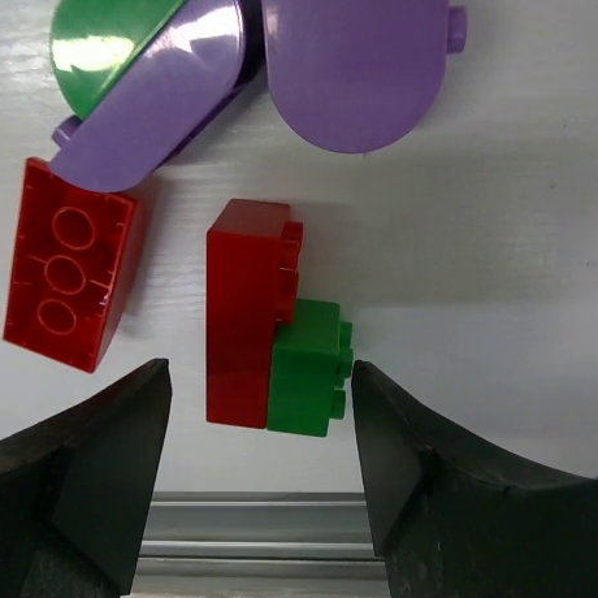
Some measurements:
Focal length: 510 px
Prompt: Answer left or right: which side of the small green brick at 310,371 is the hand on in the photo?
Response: Left.

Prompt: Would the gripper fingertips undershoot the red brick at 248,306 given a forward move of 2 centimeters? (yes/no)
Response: No.

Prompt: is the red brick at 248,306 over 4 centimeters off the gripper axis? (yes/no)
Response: No.

